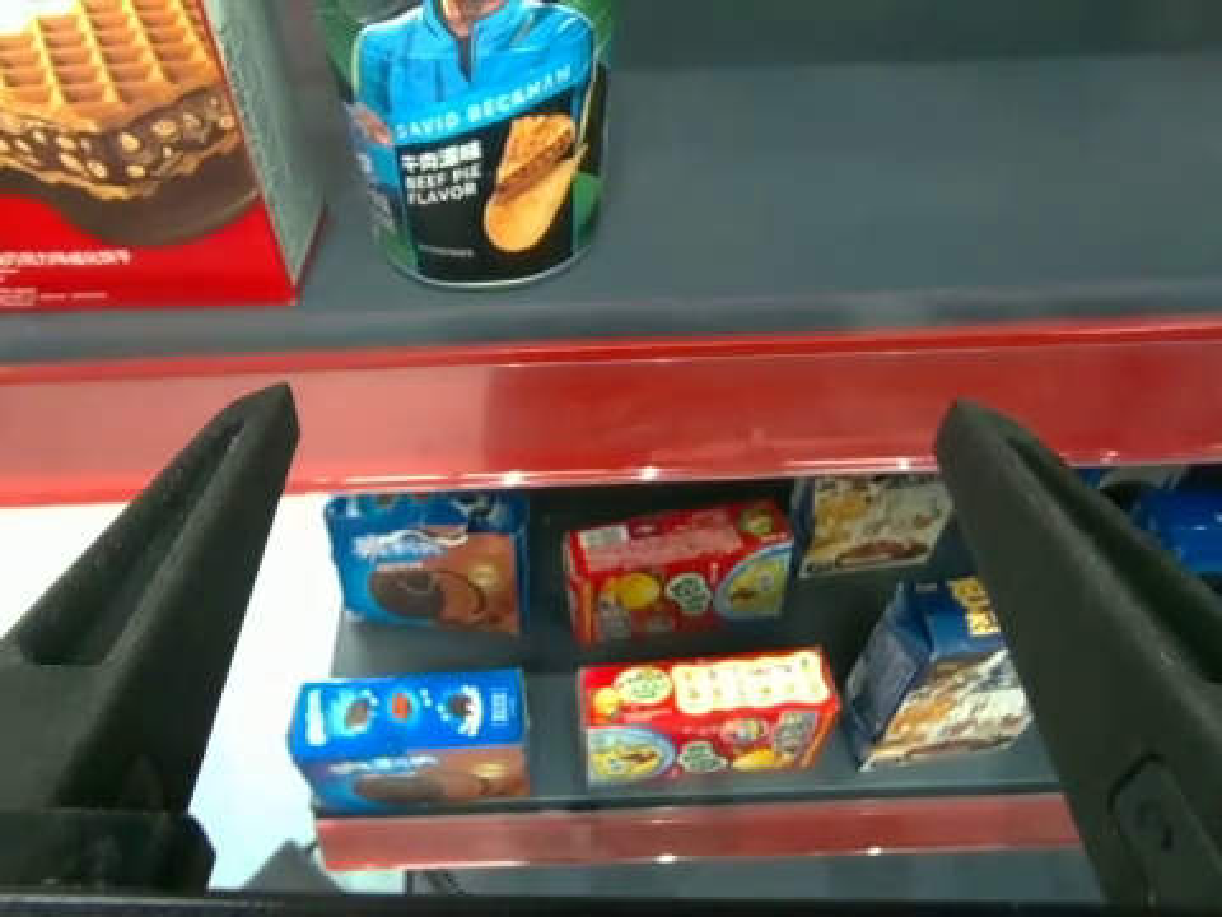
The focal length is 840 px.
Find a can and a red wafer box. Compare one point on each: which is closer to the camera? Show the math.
Can: pixel (474, 80), depth ≈ 19.2 cm
Red wafer box: pixel (734, 714), depth ≈ 48.4 cm
Compare the depths: 19.2 < 48.4
Closer to the camera: can
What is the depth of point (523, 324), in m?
0.227
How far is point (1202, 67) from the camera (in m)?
0.301
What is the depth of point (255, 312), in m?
0.227
